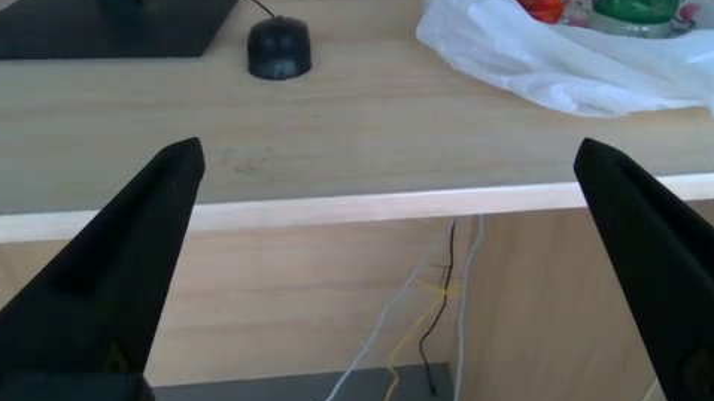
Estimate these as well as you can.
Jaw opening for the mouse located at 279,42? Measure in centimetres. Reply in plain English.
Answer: The span of the mouse located at 279,42 from edge to edge is 4.8 cm.
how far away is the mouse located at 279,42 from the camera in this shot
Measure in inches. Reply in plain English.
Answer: Looking through the camera, the mouse located at 279,42 is about 14.6 in away.
